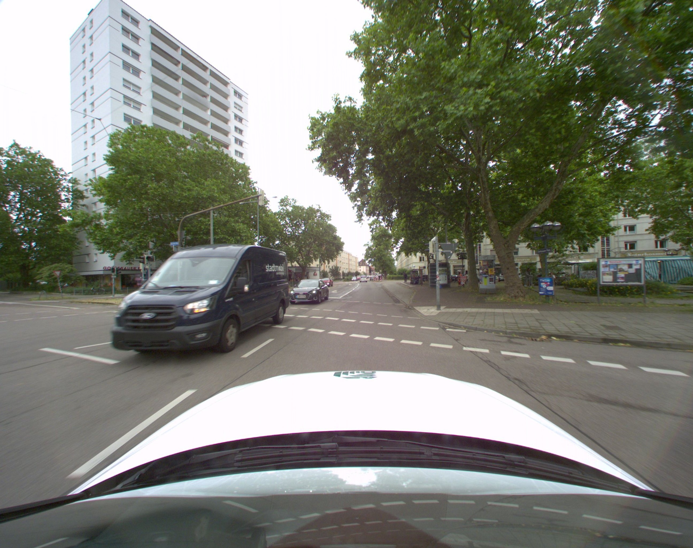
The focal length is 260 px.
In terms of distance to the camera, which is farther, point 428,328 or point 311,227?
point 311,227

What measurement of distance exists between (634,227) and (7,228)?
102 m

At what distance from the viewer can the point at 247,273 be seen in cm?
694

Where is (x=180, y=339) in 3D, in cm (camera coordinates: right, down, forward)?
(-303, 117, 459)

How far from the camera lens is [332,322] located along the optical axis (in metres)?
8.97

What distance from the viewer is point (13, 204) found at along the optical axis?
120 ft

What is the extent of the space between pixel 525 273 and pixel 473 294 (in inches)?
453

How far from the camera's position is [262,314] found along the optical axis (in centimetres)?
699

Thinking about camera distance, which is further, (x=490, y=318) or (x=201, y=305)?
(x=490, y=318)

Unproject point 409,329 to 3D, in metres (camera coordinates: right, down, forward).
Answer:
(1.77, 1.70, 7.86)

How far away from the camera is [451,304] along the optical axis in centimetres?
1379

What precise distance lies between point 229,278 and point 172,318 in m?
2.08

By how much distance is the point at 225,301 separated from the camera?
206 inches

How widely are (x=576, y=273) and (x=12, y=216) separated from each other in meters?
71.1

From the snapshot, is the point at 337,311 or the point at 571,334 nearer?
the point at 571,334

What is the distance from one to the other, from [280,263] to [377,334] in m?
3.98

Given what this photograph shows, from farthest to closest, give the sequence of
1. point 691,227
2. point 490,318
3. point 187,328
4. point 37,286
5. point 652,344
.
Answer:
1. point 37,286
2. point 691,227
3. point 490,318
4. point 652,344
5. point 187,328

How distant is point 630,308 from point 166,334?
14.9 m

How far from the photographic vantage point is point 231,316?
5.39 meters

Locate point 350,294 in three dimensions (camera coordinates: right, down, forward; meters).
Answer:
(-0.11, 2.02, 24.03)

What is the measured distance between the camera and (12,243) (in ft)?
119

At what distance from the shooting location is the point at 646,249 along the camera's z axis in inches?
1829

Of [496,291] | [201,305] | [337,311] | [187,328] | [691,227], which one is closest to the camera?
[187,328]
